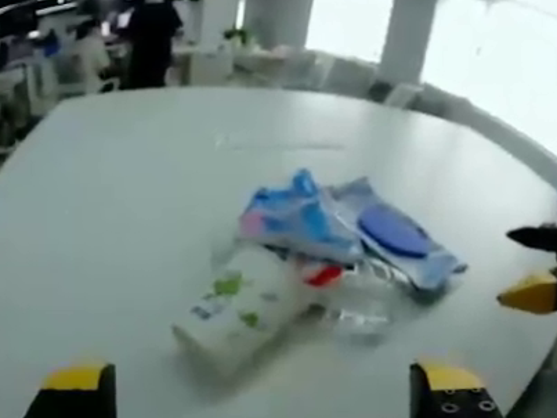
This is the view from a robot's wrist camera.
1. open gripper how much for the paper cup? Answer in inches. Leave out the unit.
2.2
2. From this vantage point, how far off is the paper cup? Answer in inches. Leave out the unit.
7.6
